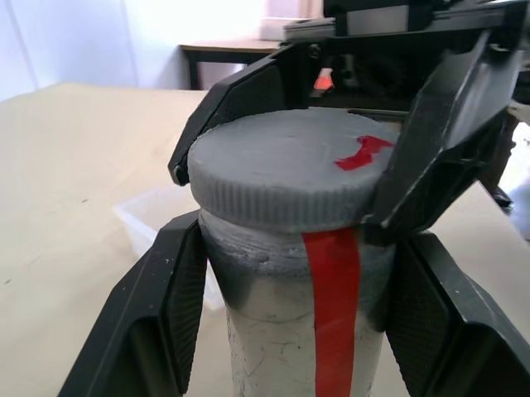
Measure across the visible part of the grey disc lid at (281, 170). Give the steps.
True size: about 4.1 cm
Endpoints: (189, 170), (383, 170)
Apparent size = 383 - 189 = 194 px
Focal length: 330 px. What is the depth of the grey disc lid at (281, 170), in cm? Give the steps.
Depth = focal length * true size / apparent size = 330 * 4.1 / 194 = 7.0 cm
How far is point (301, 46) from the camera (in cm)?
12.4
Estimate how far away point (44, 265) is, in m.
0.266
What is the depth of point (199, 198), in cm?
7.0
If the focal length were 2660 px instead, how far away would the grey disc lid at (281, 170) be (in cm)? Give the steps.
Depth = focal length * true size / apparent size = 2660 * 4.1 / 194 = 56.2 cm
